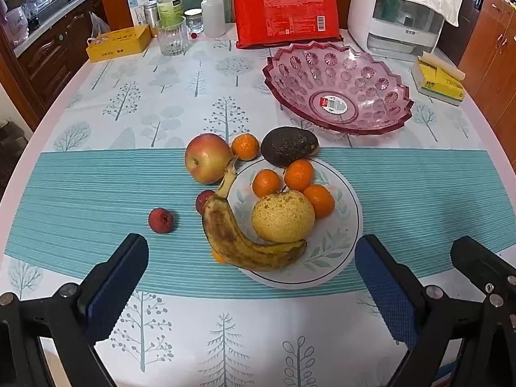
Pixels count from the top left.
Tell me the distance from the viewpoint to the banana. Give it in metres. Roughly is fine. 0.26 metres
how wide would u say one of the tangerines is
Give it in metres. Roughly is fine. 0.04 metres
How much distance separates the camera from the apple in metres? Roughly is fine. 0.33 metres
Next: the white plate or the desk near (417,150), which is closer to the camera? the white plate
